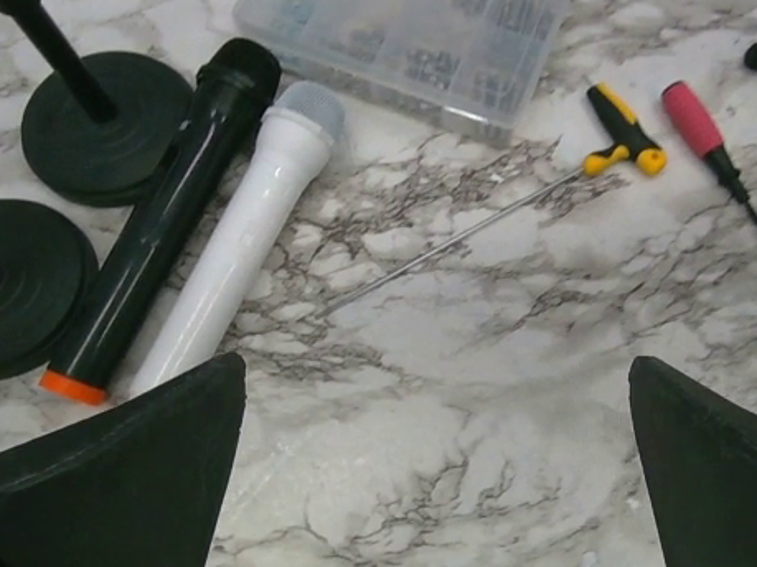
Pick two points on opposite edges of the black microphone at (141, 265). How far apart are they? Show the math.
True size ~ 23.7 cm
Edge pixels: (72, 398), (257, 45)
Size in the image = sqrt((257 - 72)**2 + (398 - 45)**2) = 399 px
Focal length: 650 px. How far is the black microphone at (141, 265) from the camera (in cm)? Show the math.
Distance = focal length * true size / size in the image = 650 * 23.7 / 399 = 38.6 cm
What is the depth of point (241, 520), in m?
0.354
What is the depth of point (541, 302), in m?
0.410
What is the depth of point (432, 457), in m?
0.373
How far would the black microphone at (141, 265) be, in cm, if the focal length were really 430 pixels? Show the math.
Distance = focal length * true size / size in the image = 430 * 23.7 / 399 = 25.5 cm
